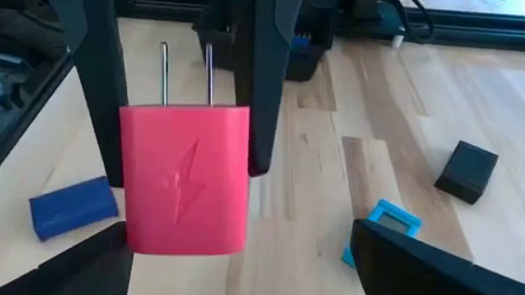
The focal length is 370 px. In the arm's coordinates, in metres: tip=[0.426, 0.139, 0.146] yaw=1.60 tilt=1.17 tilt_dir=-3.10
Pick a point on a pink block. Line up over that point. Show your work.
Pink block: pixel (184, 142)
Going straight down, the gripper lands at: (251, 232)
Error right in the image ≈ -0.018 m
Error up in the image ≈ 0.005 m
Image right, in the arm's axes = (cos(yaw), sin(yaw)) = (cos(1.60), sin(1.60)) = (-0.029, 1.000)
Image up, in the arm's axes = (-sin(yaw), cos(yaw)) = (-1.000, -0.029)
Move = error right × image right + error up × image up = -0.018 × (-0.029, 1.000) + 0.005 × (-1.000, -0.029) = (-0.004, -0.018) m
Target = tip + move = (0.426, 0.139) + (-0.004, -0.018) = (0.422, 0.121) m
Distance to move = √((-0.004)² + (-0.018)²) = 0.018 m
Lined up to begin with (within 0.02 m)? 0.018 < 0.02, so yes
